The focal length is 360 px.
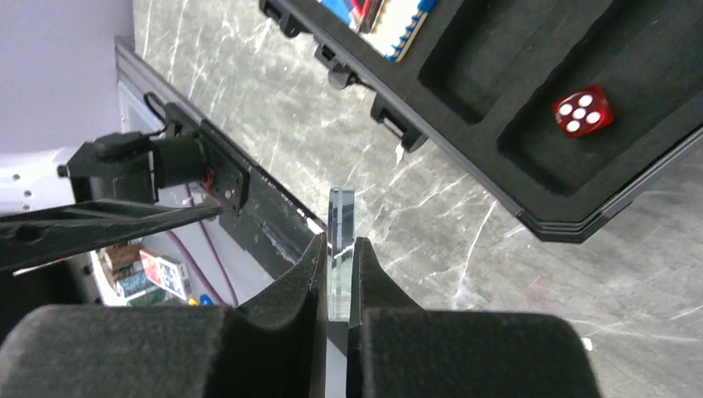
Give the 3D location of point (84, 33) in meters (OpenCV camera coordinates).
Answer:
(-0.426, -0.255, 0.554)

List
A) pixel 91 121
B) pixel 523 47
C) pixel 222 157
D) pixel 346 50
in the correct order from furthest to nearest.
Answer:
pixel 91 121 → pixel 222 157 → pixel 346 50 → pixel 523 47

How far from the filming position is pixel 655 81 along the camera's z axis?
0.470 ft

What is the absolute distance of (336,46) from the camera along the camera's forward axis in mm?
209

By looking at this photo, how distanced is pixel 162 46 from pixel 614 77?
0.541 meters

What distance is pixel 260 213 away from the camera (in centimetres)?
43.3

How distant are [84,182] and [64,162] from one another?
26 mm

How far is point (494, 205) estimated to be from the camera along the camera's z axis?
0.792 feet

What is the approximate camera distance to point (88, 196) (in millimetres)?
376

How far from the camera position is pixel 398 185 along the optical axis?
0.289m

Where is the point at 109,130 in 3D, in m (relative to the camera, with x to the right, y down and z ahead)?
(-0.461, -0.124, 0.662)

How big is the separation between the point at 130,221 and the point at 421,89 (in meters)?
0.161

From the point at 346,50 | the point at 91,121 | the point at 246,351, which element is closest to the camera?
the point at 246,351

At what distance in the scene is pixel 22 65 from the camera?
52.2cm

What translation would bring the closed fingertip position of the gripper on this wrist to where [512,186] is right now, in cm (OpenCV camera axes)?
(7.7, -2.3, 1.7)

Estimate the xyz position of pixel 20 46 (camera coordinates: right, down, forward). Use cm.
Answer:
(-48.2, -21.6, 50.9)

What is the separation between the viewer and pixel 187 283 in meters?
0.643

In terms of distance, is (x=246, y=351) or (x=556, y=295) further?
(x=556, y=295)

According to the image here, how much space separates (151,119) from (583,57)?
60.6 centimetres

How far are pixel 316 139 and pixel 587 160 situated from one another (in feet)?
0.758

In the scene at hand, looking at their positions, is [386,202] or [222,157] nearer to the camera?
[386,202]

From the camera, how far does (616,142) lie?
0.155m

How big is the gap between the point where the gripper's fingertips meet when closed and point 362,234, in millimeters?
182

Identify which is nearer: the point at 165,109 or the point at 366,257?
the point at 366,257

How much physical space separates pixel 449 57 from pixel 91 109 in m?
0.678

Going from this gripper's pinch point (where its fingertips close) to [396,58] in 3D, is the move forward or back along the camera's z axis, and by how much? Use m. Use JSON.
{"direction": "forward", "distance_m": 0.034}

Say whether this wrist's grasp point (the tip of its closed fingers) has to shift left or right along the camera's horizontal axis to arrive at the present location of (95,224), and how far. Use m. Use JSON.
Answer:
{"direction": "left", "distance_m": 0.119}
